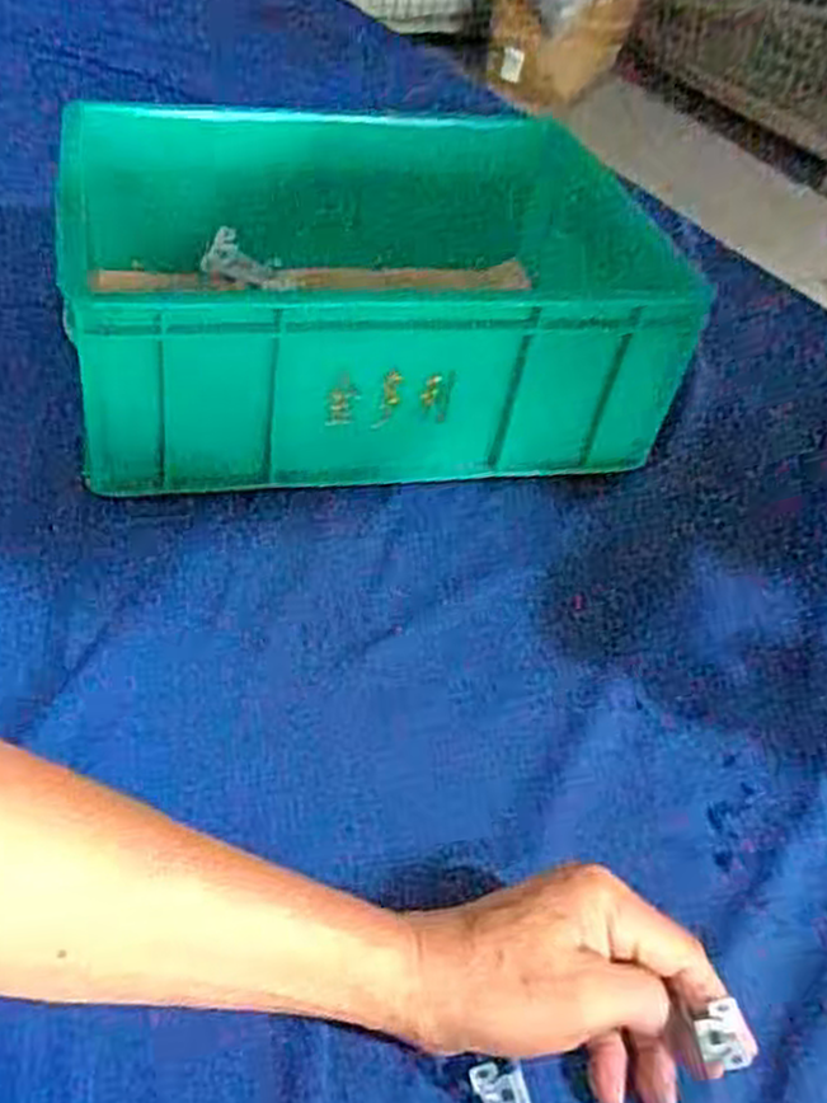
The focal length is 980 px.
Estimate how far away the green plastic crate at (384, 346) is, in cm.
73.6
